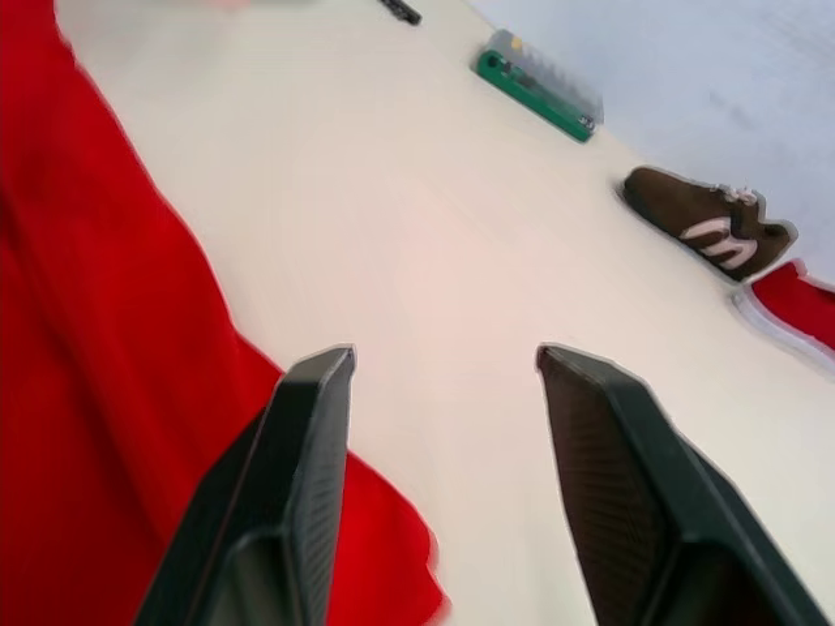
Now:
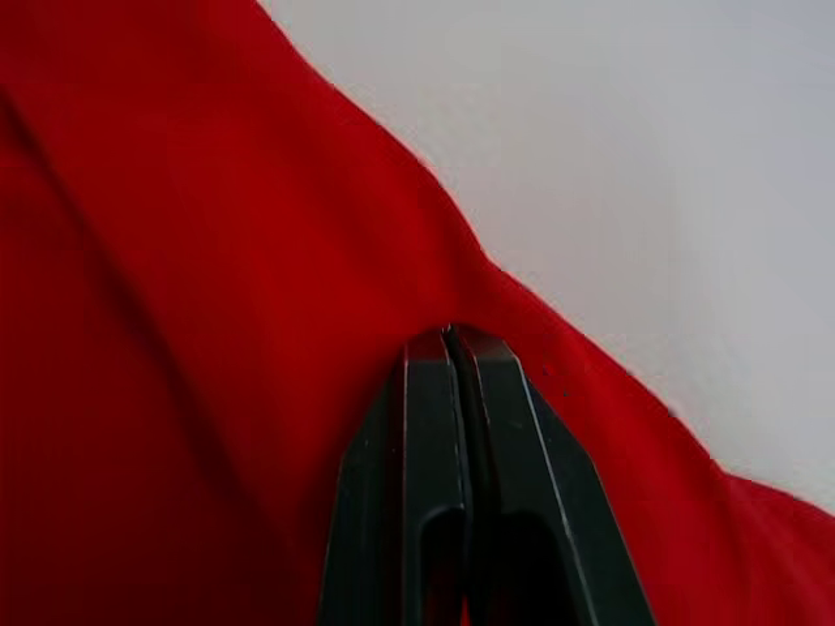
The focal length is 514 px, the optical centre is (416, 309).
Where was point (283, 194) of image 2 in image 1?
[162, 271]
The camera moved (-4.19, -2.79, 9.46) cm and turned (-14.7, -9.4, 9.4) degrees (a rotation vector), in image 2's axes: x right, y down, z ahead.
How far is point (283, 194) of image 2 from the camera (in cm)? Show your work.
In image 1: (162, 271)
Lens distortion: small
Corrected for the turn = (162, 271) rotated by (14.7, 9.4, -9.4) degrees = (238, 176)
Parallax in x = 238 − 283 = -45 px
Pixels from centre = 238 − 416 = -178 px
Depth = (focal length × move right − pixels from centre × move ahead) ÷ parallax = (514 × (-4.19) − (-178) × 9.46) ÷ (-45) = (-2153.66 − (-1683.88)) ÷ (-45) = -469.78 ÷ (-45) = 10.4 cm
